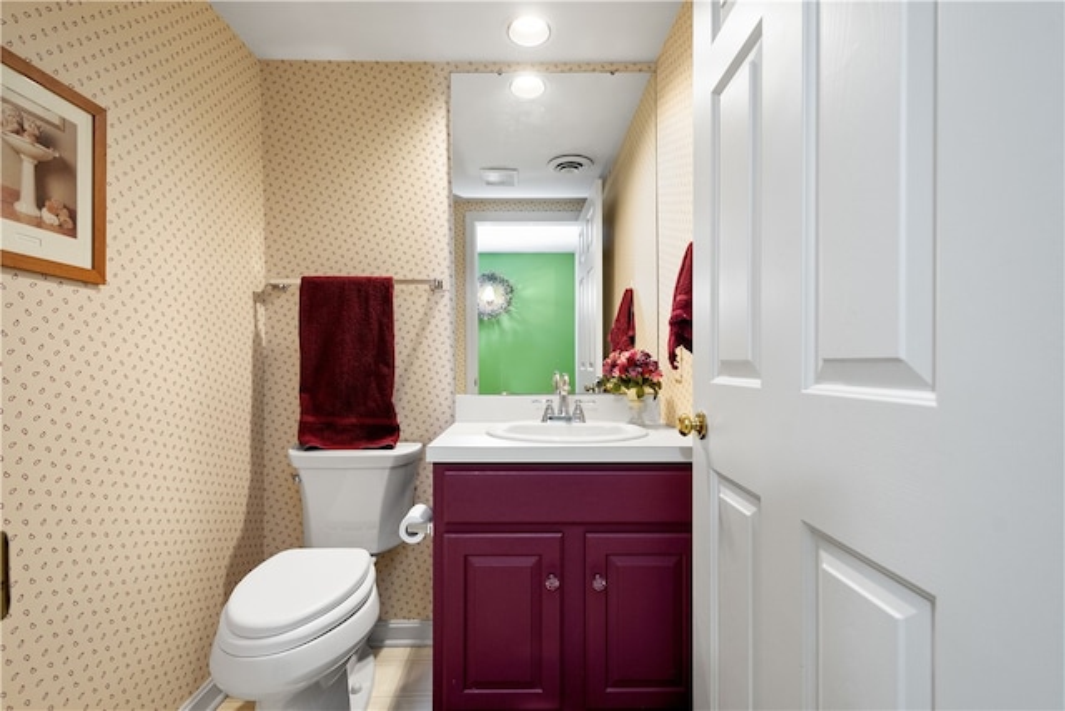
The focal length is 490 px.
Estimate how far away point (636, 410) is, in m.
1.830
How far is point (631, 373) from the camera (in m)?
1.808
